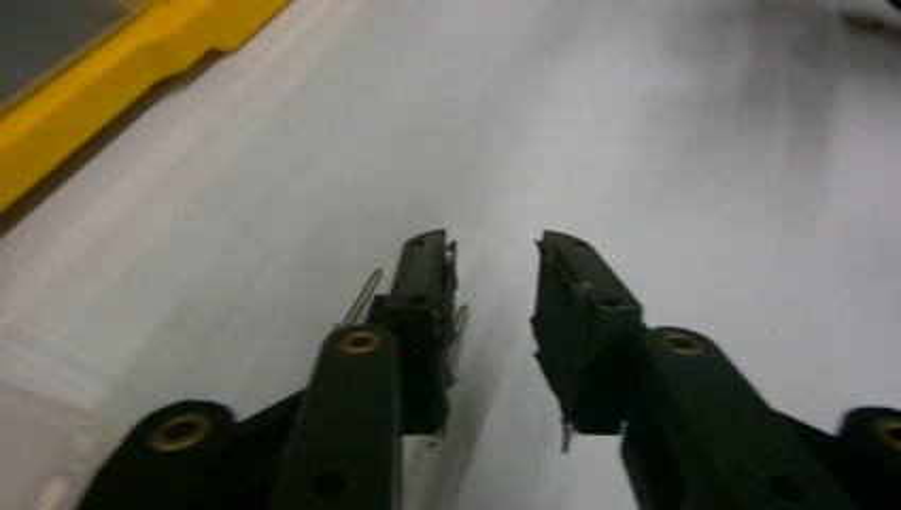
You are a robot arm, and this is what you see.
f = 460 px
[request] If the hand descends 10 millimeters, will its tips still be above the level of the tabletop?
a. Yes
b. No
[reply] a.
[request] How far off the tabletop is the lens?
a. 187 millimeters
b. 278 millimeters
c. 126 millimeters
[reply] c.
